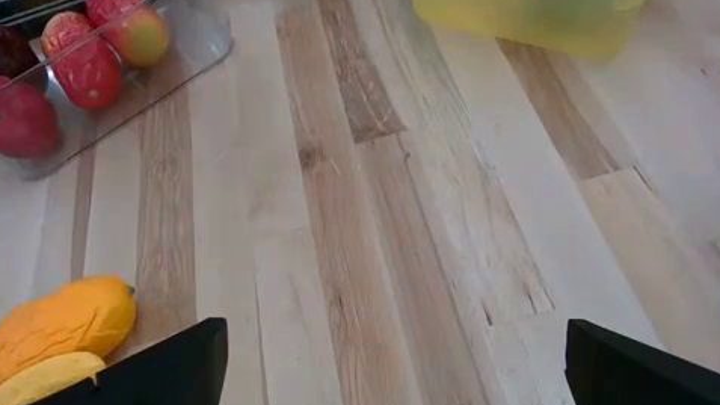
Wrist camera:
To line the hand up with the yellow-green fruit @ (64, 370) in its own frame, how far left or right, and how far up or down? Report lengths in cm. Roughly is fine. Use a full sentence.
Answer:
The alignment correction needed for the yellow-green fruit @ (64, 370) in the end effector's frame is 18 cm left and 10 cm down.
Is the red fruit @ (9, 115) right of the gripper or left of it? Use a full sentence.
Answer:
Measured against the claw, the red fruit @ (9, 115) lies left.
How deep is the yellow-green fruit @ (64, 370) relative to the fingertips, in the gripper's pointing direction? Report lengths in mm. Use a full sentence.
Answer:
Projected onto the approach axis, the distance from the fingertips to the yellow-green fruit @ (64, 370) comes to 141 mm.
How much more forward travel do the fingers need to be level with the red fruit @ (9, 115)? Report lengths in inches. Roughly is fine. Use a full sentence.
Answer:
The forward distance from the fingertips along the tool axis to the red fruit @ (9, 115) is 12 in.
